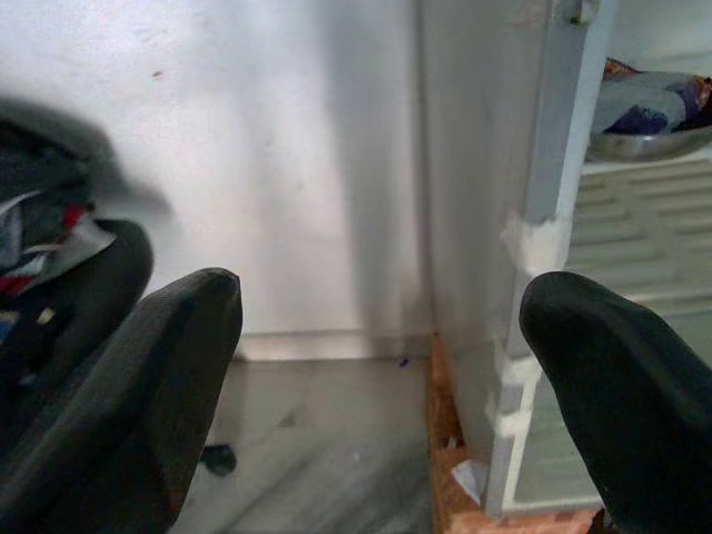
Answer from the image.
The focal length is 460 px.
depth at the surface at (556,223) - 28.3 centimeters
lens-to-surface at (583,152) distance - 25.6 centimeters
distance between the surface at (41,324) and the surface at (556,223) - 57.5 centimeters
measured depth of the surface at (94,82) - 68.7 centimeters
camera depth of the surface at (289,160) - 75.4 centimeters
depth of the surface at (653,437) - 6.3 centimeters
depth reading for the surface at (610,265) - 48.9 centimeters
